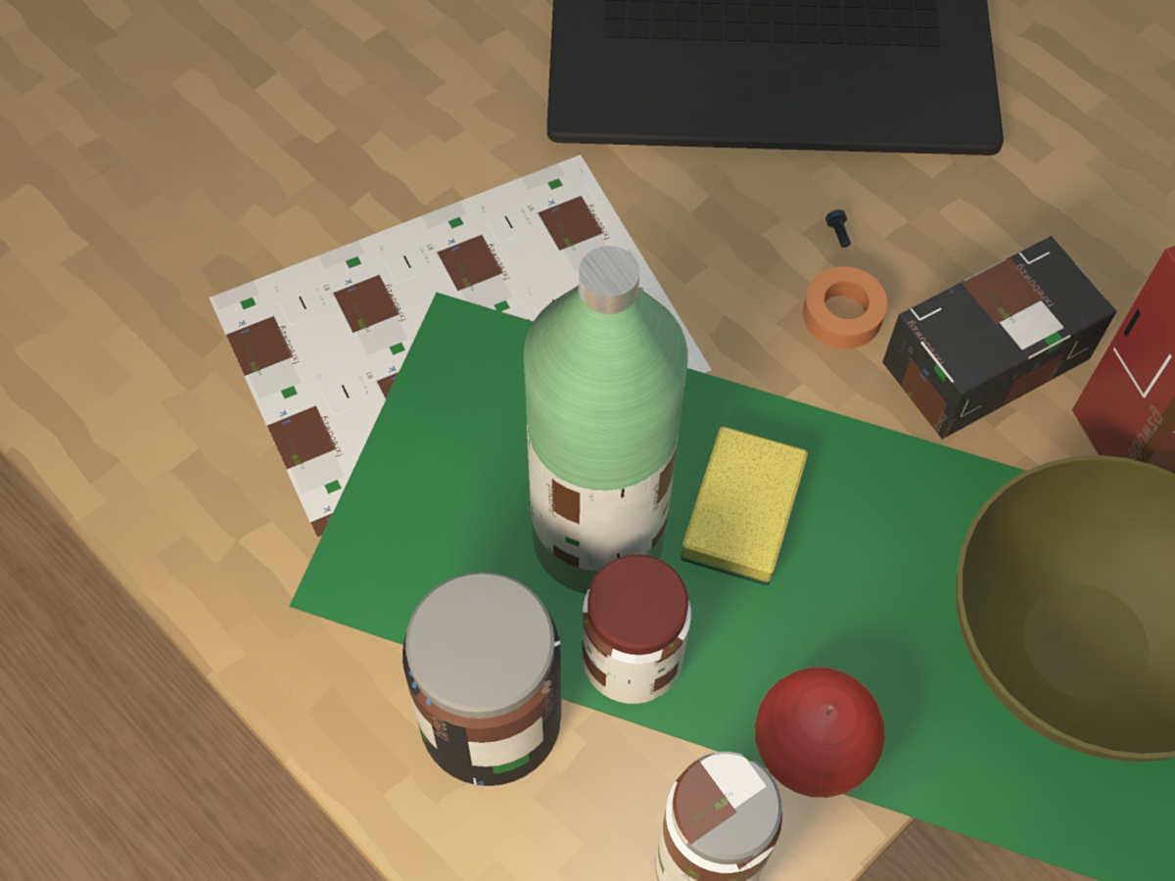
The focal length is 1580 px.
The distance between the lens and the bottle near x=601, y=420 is 825 millimeters.
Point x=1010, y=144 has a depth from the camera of 1211 millimeters.
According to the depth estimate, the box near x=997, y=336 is 1054 millimeters from the camera.
